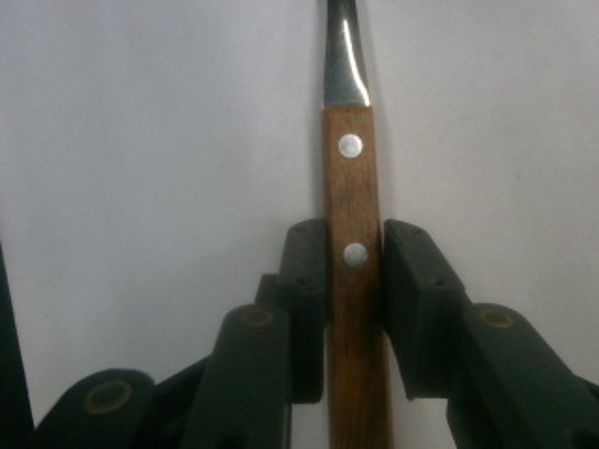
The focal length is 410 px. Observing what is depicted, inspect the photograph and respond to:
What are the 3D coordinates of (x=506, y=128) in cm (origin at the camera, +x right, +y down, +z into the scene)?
(5.8, -2.7, 11.2)

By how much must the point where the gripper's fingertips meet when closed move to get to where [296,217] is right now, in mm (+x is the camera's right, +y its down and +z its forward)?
(-15, -8, 1)

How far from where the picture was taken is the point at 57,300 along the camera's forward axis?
0.371ft

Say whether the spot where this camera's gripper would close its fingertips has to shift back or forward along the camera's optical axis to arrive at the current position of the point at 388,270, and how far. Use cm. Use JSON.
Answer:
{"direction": "back", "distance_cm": 2.8}

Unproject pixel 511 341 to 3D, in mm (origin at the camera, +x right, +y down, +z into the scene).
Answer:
(32, 18, 60)

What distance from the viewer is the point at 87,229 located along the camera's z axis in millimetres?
114

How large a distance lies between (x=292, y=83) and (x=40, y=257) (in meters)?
0.085

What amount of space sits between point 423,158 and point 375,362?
5.8 centimetres

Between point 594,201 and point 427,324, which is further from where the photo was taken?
point 594,201

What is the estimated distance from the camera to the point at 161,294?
0.112 meters

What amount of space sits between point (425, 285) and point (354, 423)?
3.6cm

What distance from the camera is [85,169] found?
11.5cm

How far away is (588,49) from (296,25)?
0.084 m

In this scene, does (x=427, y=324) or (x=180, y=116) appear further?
(x=180, y=116)

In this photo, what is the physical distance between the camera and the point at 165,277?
0.369ft

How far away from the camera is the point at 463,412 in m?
0.065

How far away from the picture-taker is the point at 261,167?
113 millimetres

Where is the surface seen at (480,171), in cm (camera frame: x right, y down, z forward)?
(5.1, -1.5, 11.2)

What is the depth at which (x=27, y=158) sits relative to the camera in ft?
0.380

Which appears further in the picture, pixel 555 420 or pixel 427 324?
pixel 427 324

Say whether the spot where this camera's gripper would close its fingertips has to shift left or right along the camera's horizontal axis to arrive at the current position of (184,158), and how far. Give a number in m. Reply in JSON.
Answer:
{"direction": "left", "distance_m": 0.046}

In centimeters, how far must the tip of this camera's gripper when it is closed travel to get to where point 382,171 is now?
2.3

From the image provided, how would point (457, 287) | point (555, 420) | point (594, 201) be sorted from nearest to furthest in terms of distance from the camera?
point (555, 420), point (457, 287), point (594, 201)

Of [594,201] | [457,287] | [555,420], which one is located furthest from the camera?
[594,201]

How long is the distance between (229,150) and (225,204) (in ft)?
0.050

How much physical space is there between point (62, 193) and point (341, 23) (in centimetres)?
8.7

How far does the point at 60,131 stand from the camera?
116 millimetres
